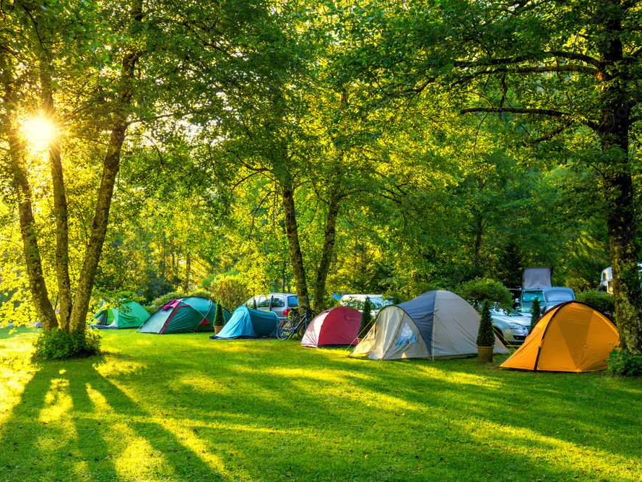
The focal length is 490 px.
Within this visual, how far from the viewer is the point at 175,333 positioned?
22.2 meters

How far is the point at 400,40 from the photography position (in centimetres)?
892

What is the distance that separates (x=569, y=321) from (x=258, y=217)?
13030 millimetres

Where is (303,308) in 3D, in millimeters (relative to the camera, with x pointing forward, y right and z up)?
(18381, -656, -2527)

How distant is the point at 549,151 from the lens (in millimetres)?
9213

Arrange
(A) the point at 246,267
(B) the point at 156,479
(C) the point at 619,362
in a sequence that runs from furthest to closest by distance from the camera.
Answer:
(A) the point at 246,267 → (C) the point at 619,362 → (B) the point at 156,479

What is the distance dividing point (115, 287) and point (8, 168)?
204 inches

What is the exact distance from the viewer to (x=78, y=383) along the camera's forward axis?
9616mm

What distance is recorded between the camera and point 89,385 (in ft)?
30.8

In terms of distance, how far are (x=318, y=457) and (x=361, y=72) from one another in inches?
273

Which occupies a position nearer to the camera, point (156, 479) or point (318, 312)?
point (156, 479)

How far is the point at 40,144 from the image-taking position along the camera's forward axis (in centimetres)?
1228

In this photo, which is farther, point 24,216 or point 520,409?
point 24,216

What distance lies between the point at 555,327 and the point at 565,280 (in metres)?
22.0

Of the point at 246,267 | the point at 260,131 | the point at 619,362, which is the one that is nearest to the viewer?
the point at 619,362

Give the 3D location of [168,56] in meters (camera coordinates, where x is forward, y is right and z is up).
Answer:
(11.17, -3.51, 4.25)

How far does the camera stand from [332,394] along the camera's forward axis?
8670 mm

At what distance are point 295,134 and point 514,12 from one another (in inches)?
282

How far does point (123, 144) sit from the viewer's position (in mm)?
14137

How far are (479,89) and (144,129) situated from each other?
26.8 ft

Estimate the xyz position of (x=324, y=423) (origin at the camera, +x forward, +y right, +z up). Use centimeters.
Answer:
(680, 5, -253)

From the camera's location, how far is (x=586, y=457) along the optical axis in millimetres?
5415

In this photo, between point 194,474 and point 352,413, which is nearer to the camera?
point 194,474
